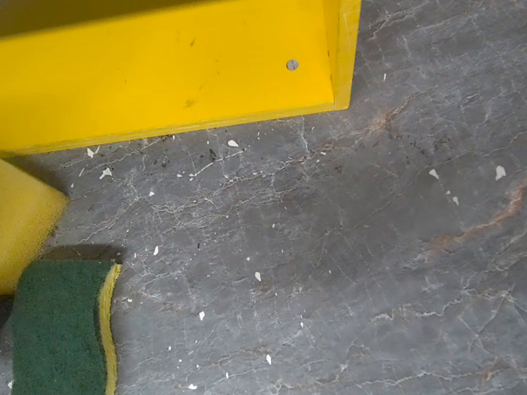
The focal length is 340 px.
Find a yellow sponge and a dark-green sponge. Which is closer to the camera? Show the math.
Yellow sponge: at (4, 212), depth ≈ 26.0 cm
Dark-green sponge: at (64, 355), depth ≈ 23.4 cm
Depths: 23.4 < 26.0
Closer to the camera: dark-green sponge
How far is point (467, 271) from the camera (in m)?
0.241
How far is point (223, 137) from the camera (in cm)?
28.1
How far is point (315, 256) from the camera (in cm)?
25.4
